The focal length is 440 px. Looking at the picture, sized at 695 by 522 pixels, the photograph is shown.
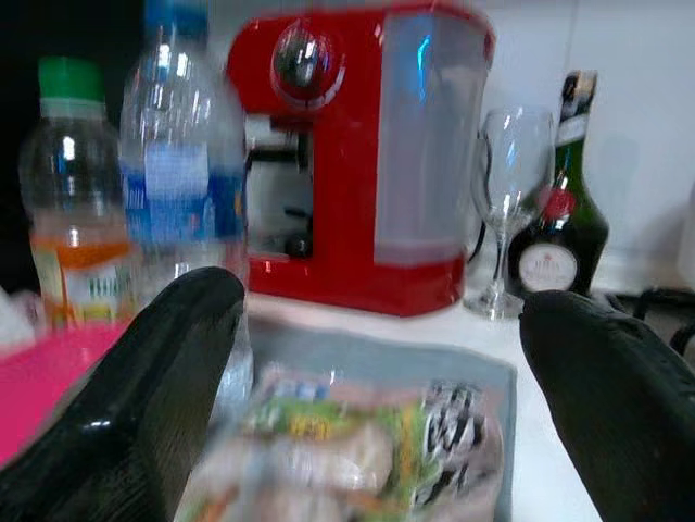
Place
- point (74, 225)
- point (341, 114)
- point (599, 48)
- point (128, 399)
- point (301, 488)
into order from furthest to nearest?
point (599, 48) > point (341, 114) > point (74, 225) > point (301, 488) > point (128, 399)

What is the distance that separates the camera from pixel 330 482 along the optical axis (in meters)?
0.161

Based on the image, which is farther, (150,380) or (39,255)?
(39,255)

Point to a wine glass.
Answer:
(510, 208)

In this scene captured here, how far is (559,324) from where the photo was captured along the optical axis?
0.281 feet

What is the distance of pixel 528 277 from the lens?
453mm

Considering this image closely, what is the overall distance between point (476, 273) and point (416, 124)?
201 mm

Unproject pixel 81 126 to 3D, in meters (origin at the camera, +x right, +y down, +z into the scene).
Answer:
(-0.140, -0.068, 0.233)

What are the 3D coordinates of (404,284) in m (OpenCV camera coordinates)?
(0.055, 0.028, 0.409)

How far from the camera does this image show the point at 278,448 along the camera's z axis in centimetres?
17.8

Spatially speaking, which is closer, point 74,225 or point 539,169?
point 74,225

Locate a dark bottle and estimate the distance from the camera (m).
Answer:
(559,208), 0.439 m

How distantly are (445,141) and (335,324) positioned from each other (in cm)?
19.5

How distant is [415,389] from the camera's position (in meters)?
0.217

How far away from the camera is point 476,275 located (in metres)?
0.504

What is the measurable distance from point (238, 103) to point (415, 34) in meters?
0.215

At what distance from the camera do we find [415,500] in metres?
0.147

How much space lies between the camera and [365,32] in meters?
0.382

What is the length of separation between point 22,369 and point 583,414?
0.180 meters
